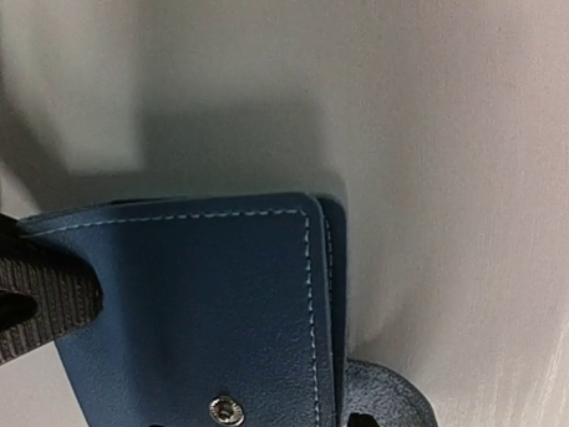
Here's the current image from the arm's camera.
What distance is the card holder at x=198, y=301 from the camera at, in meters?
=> 0.092
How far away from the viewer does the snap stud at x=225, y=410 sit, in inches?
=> 3.8
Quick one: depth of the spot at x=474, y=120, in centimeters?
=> 8.1
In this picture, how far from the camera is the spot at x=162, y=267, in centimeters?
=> 9.2
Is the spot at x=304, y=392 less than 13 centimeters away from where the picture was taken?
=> yes
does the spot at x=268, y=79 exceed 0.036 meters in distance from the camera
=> yes
